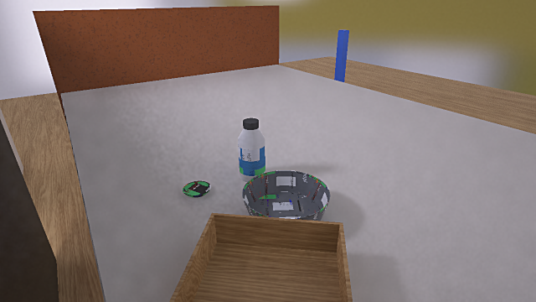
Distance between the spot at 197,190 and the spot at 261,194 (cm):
12.4cm
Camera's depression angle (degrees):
26 deg
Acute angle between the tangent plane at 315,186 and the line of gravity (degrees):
15 deg
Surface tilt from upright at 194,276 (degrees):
0 deg
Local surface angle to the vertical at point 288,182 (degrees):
16 deg
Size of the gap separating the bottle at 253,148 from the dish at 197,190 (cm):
6.5cm
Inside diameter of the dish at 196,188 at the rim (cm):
4.8cm
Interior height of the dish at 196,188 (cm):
0.6cm
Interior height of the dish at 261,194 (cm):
3.9cm
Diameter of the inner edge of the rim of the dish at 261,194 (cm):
14.0cm
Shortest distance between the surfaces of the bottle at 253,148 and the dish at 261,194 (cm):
4.2cm
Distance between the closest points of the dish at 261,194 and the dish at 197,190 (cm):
8.4cm
